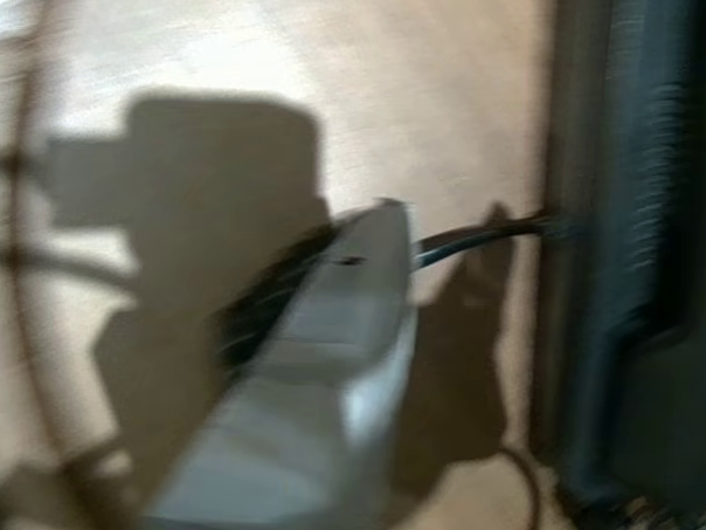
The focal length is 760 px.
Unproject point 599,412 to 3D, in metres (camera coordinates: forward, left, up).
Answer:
(0.217, -0.075, -0.045)

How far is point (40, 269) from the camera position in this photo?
21.9 centimetres

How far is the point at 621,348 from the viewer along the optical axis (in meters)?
0.209

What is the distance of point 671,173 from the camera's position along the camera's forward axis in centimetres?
19.1

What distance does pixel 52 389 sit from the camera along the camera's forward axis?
0.224 meters

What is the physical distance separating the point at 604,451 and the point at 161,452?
0.429 ft

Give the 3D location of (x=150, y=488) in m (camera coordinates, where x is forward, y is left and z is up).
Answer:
(0.230, 0.056, -0.064)

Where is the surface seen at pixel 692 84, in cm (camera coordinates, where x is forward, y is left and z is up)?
(18.0, -8.7, 4.7)

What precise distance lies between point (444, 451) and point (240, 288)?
0.087 m

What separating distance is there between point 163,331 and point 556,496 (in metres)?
0.147

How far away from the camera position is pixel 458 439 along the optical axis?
0.253 meters

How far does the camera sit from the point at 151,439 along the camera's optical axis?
230mm

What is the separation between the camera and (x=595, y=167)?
0.202 metres

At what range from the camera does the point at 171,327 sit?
23.0 centimetres

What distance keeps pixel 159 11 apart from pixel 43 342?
94 mm

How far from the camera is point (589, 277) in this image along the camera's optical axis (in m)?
0.207

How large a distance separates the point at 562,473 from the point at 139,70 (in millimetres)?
170

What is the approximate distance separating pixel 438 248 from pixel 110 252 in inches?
3.68
